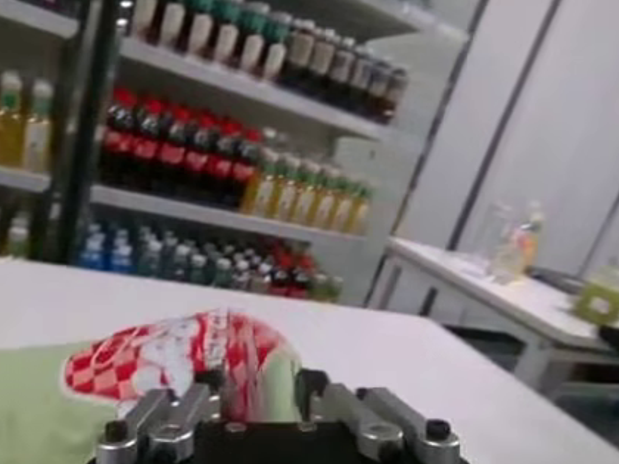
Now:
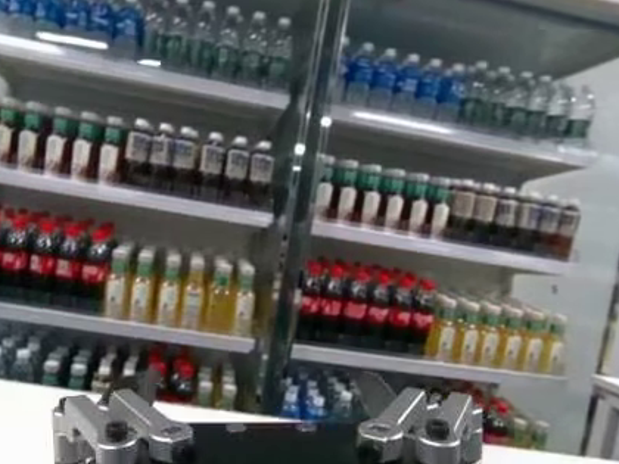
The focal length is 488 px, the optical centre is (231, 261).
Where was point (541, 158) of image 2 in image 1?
[385, 10]
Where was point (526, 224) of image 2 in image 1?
[358, 82]
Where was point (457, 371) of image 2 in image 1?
[271, 228]
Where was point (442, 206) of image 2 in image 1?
[279, 48]
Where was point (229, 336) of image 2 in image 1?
[16, 170]
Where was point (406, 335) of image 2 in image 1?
[223, 186]
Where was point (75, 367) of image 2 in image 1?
out of view
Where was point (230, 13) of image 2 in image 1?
out of view
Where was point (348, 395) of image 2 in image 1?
[157, 245]
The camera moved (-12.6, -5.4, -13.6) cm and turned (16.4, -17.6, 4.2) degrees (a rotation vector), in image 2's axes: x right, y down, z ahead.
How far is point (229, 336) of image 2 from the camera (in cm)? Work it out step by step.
Match in image 1: (16, 170)
Lens distortion: small
With the camera's turn undone = (16, 170) rotated by (-16.4, 17.6, -4.2) degrees = (179, 323)
Shift in x = 179 - 229 = -50 px
Pixels from centre = 179 - 231 = -52 px
Depth = (focal length * move right - pixels from centre * move ahead) / shift = (488 * (-12.6) - (-52) * (-13.6)) / (-50) = (-6148.8 - 707.2) / (-50) = -6856 / (-50) = 137.1 cm
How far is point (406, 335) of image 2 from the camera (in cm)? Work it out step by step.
Match in image 1: (223, 186)
Lens distortion: small
With the camera's turn undone = (223, 186) rotated by (-16.4, 17.6, -4.2) degrees = (377, 323)
Shift in x = 377 - 406 = -29 px
Pixels from centre = 377 - 231 = 146 px
Depth = (focal length * move right - pixels from centre * move ahead) / shift = (488 * (-12.6) - 146 * (-13.6)) / (-29) = (-6148.8 - (-1985.6)) / (-29) = -4163.2 / (-29) = 143.6 cm
